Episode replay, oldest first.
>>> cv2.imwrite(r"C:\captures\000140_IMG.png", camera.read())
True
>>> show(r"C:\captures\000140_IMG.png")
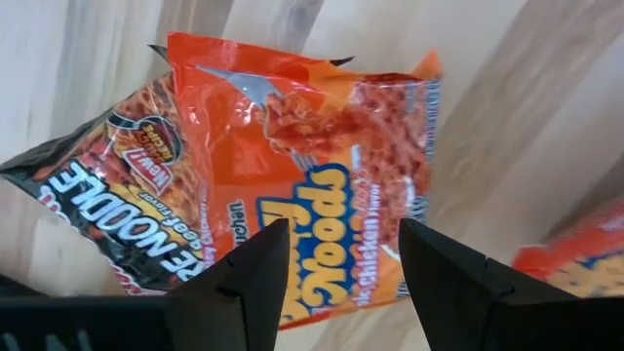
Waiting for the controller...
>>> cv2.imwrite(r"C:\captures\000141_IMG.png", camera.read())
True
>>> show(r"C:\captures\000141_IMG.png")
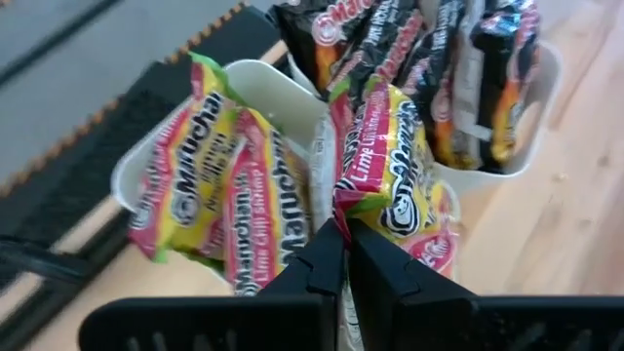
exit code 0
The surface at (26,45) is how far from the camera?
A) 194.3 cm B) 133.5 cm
B) 133.5 cm
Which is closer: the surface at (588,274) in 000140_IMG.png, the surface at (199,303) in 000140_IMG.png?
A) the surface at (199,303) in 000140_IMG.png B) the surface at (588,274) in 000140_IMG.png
A) the surface at (199,303) in 000140_IMG.png
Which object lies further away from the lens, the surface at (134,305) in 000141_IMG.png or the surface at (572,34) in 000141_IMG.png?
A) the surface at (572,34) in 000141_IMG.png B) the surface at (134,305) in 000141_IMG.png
A) the surface at (572,34) in 000141_IMG.png
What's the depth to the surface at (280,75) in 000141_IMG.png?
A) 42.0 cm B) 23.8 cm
B) 23.8 cm
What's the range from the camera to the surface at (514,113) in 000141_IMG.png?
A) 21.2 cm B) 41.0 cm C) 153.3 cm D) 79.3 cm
A) 21.2 cm
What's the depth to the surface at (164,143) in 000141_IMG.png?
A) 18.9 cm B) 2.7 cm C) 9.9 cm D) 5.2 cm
A) 18.9 cm
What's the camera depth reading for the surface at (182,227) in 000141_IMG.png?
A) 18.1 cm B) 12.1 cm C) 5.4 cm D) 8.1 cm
A) 18.1 cm
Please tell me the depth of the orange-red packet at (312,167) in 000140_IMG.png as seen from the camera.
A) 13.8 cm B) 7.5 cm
A) 13.8 cm
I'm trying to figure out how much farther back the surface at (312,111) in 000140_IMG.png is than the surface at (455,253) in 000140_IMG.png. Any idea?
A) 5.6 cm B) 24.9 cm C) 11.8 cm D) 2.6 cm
A) 5.6 cm
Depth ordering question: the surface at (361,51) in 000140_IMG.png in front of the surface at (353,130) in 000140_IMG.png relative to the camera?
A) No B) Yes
A) No
